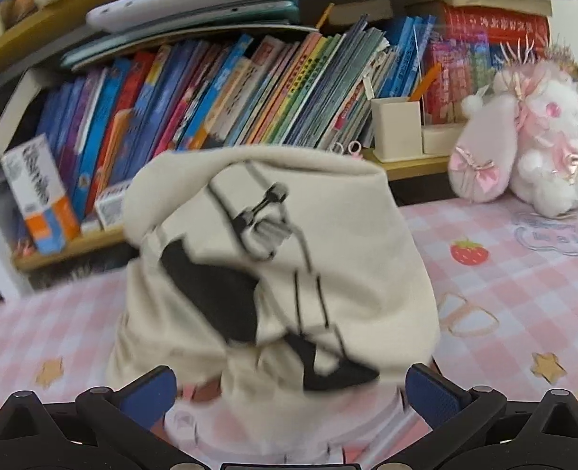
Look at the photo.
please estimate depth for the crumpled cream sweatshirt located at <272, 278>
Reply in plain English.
Roughly 16.5 cm from the viewpoint.
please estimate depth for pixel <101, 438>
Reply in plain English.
Roughly 6.6 cm from the viewpoint.
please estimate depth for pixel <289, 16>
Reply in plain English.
Roughly 33.4 cm from the viewpoint.
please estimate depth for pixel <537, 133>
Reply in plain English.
Roughly 30.5 cm from the viewpoint.
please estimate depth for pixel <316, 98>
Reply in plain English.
Roughly 42.1 cm from the viewpoint.
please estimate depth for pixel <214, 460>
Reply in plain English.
Roughly 16.9 cm from the viewpoint.
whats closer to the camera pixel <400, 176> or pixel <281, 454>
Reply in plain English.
Pixel <281, 454> sits closer.
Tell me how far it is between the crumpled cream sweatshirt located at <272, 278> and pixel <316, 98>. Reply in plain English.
About 32.3 cm.
